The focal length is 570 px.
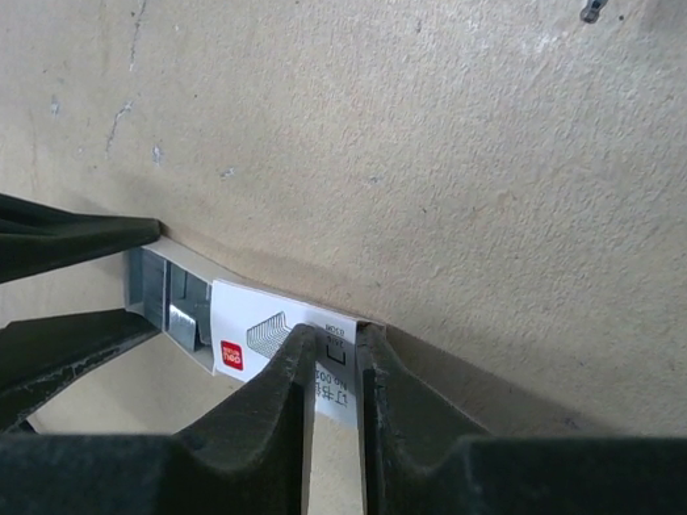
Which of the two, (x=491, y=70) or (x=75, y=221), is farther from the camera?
(x=75, y=221)

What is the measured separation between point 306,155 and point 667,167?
0.086 meters

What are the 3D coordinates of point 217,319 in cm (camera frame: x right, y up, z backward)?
(-3.8, -1.9, -17.4)

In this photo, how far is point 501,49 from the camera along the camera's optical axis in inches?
4.43

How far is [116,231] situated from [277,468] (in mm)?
140

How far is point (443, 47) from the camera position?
0.120 metres

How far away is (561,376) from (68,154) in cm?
20.9

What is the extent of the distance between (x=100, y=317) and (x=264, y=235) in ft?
0.245

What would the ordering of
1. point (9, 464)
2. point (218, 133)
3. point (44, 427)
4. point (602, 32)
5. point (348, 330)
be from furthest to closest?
point (44, 427) > point (218, 133) > point (348, 330) > point (602, 32) > point (9, 464)

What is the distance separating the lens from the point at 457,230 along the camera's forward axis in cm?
12.9

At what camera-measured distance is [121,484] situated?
0.105 feet

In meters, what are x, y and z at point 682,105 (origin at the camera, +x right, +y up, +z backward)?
(0.057, 0.025, -0.096)

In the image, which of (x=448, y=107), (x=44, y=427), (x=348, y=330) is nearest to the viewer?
(x=448, y=107)

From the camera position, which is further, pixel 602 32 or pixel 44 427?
pixel 44 427

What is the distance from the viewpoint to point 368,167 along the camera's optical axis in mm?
140

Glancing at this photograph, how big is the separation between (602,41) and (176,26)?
0.404ft

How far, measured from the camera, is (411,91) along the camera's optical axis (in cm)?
12.7

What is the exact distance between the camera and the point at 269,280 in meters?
0.175

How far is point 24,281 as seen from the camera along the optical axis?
1.010ft

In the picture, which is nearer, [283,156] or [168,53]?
[283,156]

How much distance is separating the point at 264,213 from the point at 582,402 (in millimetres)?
99

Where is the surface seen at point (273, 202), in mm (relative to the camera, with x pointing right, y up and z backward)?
(-20, 16, -165)

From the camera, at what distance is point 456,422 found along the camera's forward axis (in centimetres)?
8.3
